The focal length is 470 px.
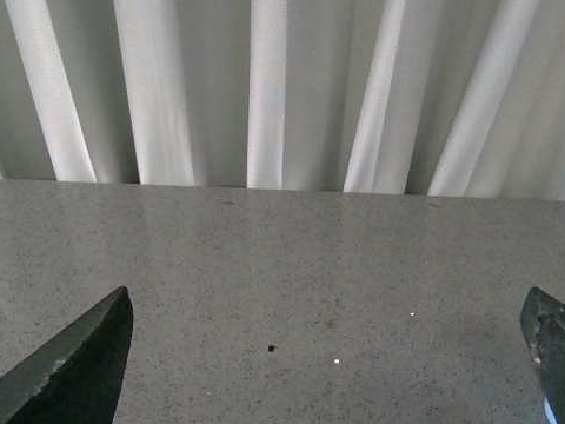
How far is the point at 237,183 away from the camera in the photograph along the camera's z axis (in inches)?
27.47

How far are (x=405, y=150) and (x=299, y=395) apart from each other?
14.74 inches

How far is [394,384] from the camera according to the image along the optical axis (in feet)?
1.302

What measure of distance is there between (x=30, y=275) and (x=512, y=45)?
23.15 inches

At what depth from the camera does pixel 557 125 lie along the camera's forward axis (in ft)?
2.095

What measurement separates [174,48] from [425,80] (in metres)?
0.307

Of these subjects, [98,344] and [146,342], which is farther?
[146,342]

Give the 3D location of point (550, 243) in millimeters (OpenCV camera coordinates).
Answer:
(332, 39, 583)

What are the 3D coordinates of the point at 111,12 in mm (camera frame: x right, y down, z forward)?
(-206, -240, 557)

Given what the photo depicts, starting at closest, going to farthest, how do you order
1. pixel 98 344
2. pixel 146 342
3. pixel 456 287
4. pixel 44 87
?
pixel 98 344 → pixel 146 342 → pixel 456 287 → pixel 44 87

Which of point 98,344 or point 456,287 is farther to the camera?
point 456,287

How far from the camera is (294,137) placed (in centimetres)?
62.4

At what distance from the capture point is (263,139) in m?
0.623

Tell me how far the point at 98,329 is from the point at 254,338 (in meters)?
0.364

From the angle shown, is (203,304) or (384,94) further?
(384,94)

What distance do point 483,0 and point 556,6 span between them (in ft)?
0.254

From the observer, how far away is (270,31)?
0.530 m

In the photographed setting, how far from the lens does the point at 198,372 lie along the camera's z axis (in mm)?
400

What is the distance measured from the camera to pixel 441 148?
0.649 m

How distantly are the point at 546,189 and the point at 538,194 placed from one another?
0.014 m

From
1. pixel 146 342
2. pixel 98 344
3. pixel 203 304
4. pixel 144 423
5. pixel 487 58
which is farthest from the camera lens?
pixel 487 58

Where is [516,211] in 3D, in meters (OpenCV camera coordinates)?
(0.321, -0.001, 0.647)

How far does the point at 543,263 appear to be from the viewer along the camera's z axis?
1.795ft
